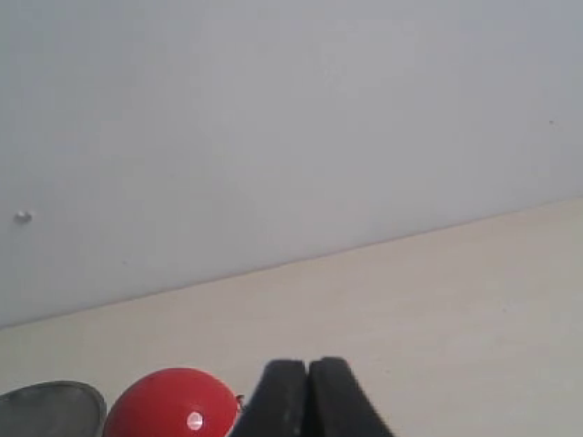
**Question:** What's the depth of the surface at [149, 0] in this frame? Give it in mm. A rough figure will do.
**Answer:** 625mm

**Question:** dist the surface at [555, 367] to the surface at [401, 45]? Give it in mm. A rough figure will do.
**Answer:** 306mm

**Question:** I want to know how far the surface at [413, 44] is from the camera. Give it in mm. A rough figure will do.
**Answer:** 609mm

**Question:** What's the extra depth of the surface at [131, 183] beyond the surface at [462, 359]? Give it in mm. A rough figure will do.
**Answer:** 225mm

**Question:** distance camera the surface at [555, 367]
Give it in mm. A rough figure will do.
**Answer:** 450mm

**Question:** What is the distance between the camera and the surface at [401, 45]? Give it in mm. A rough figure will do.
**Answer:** 611mm

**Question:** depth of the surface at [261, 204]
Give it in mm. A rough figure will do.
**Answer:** 701mm

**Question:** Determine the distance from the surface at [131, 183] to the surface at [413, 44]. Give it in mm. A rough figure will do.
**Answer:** 314mm

